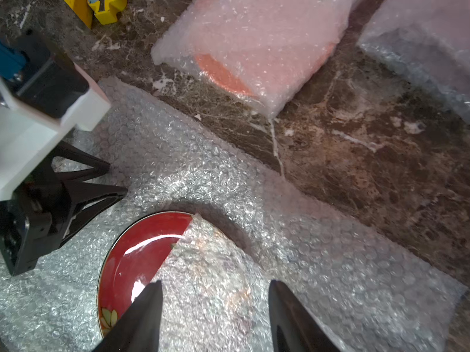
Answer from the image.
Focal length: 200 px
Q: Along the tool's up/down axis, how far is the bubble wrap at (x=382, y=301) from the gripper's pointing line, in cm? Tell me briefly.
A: 7.7 cm down in the tool frame.
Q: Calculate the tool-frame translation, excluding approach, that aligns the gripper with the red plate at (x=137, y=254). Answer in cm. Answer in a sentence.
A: Move the gripper 7.9 cm left and 6.9 cm down.
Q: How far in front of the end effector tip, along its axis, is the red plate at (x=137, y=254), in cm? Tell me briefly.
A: 8.9 cm along the approach axis.
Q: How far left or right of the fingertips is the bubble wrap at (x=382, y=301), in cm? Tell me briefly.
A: Close to 14.8 cm right.
